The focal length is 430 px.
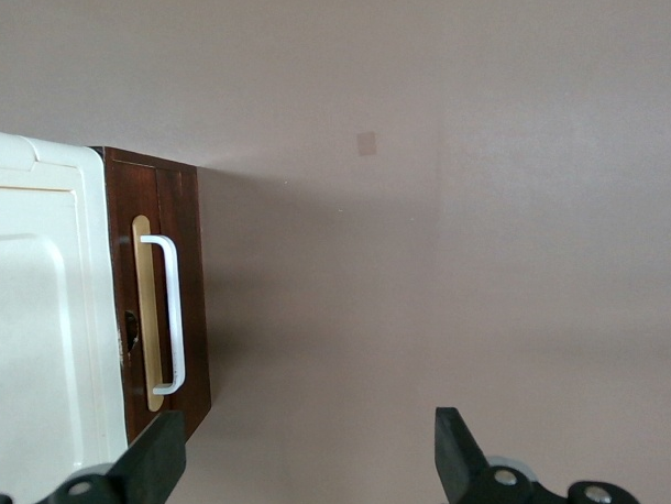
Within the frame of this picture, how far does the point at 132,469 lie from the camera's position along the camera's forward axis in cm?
11.2

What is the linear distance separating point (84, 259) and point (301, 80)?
13.52 inches

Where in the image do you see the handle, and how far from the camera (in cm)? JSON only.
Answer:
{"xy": [173, 313], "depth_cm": 44.8}

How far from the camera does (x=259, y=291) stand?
593 millimetres

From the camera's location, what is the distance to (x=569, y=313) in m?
0.566

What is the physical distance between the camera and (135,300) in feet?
1.399

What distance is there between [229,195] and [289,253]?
11.3 cm

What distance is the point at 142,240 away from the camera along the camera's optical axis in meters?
0.431

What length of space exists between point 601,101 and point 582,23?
0.096 m

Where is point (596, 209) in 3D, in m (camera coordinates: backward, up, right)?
(-0.546, 0.055, 0.338)

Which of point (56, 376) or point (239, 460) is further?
point (239, 460)

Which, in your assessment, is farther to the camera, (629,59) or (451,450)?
(629,59)

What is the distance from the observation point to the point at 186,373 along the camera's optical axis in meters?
0.536

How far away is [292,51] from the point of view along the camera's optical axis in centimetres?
54.8

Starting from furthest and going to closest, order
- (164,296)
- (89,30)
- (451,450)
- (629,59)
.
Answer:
(89,30), (629,59), (164,296), (451,450)

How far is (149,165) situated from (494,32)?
1.443ft

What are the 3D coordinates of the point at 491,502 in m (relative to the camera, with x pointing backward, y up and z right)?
(-0.094, -0.056, 0.035)

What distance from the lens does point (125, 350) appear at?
0.407 metres
